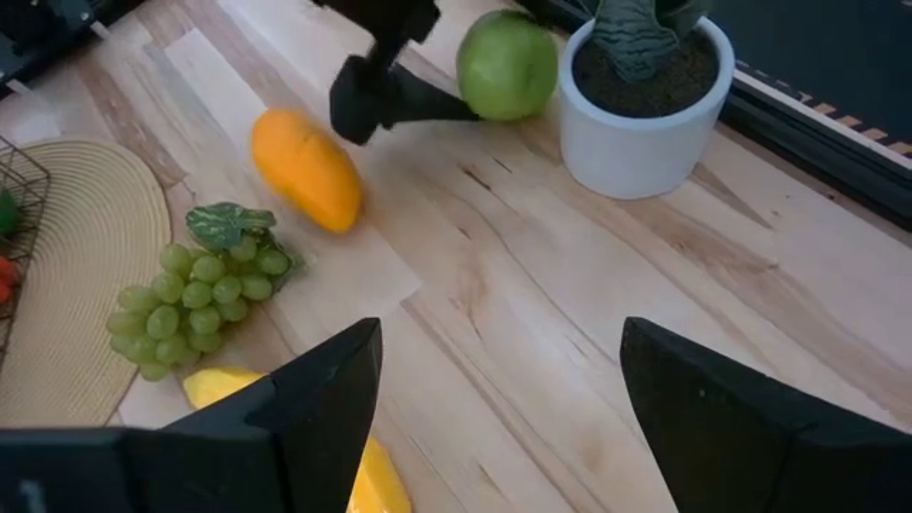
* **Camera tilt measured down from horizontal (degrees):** 62
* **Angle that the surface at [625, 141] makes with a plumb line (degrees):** 2
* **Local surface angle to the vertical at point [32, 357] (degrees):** 89
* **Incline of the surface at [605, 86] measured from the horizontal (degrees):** 4
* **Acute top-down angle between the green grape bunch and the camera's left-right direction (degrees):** 53
